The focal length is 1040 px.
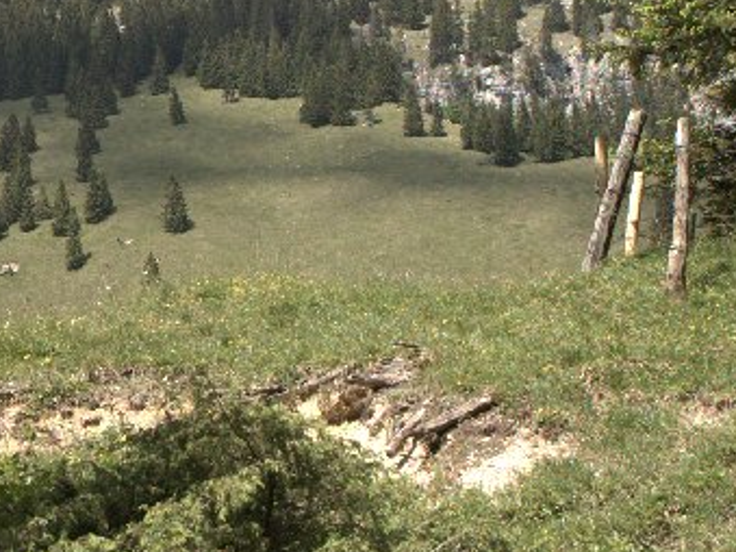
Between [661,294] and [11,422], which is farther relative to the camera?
[661,294]

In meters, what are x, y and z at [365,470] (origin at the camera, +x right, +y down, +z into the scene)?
(-0.04, 1.51, 8.37)

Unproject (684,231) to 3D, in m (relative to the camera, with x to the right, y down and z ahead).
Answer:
(6.45, -0.96, 22.06)

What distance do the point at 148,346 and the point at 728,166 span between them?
1371cm

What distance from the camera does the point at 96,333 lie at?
69.2 feet

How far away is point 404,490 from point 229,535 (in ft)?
13.6

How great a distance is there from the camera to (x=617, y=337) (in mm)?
17937

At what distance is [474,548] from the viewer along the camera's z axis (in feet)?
26.7

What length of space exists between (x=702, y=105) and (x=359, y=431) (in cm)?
1314

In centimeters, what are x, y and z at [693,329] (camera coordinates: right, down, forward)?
(564, 88, 1895)

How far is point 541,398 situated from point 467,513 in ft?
12.6

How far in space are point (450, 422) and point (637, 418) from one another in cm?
270

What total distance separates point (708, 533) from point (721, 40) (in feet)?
35.3

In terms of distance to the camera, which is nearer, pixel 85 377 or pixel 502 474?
pixel 502 474

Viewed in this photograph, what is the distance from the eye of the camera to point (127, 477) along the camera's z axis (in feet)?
25.8

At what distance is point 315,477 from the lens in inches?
319

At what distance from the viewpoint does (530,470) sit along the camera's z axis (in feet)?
47.3

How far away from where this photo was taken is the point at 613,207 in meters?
28.3

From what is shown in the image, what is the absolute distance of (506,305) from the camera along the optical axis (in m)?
21.5

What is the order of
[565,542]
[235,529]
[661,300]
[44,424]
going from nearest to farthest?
1. [235,529]
2. [565,542]
3. [44,424]
4. [661,300]

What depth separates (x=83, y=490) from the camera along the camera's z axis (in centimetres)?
786

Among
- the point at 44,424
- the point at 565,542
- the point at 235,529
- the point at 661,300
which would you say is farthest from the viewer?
the point at 661,300
